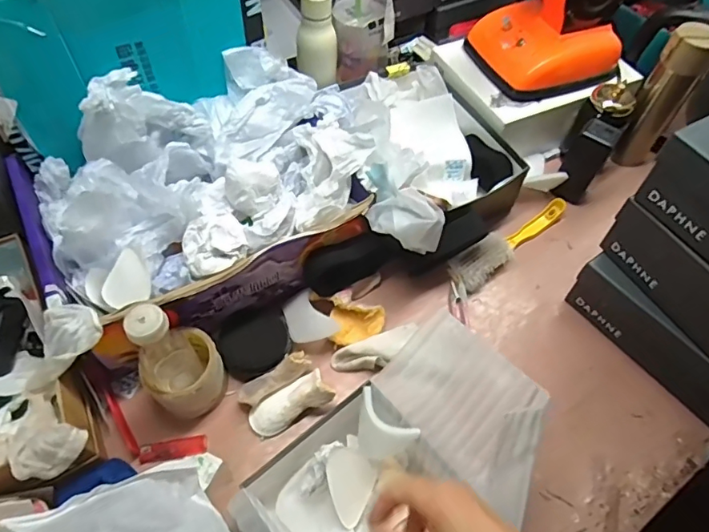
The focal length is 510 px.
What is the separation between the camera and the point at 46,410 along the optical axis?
54.7 cm

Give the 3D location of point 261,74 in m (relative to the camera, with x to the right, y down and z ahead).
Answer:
(-0.129, -0.267, 0.711)

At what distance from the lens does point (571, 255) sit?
0.787 metres

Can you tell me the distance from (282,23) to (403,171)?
0.719 metres

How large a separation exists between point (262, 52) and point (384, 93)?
0.244 meters

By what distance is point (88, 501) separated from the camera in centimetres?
47.4

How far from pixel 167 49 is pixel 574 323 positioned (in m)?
0.668

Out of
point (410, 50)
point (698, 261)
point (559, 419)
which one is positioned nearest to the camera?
point (698, 261)

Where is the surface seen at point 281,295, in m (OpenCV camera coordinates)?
(-0.101, 0.040, 0.709)

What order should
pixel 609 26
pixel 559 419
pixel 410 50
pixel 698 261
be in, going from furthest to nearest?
pixel 410 50 > pixel 609 26 > pixel 559 419 > pixel 698 261

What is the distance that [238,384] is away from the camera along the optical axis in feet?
2.205

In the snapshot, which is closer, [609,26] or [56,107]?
[56,107]

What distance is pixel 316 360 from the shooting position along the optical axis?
68.2cm

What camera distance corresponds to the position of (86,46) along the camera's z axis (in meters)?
0.626

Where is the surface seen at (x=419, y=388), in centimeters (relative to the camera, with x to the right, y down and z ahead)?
(7.2, 13.6, 56.6)

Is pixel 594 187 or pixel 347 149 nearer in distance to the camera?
pixel 347 149

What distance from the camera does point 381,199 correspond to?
0.673 metres

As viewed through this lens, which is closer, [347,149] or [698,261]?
[698,261]

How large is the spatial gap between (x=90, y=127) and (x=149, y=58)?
13.0 centimetres

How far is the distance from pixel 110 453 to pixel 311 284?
0.319 m

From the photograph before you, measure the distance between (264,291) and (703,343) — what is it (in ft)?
1.781

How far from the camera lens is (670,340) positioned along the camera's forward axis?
0.628 meters

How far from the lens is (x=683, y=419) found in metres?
0.654
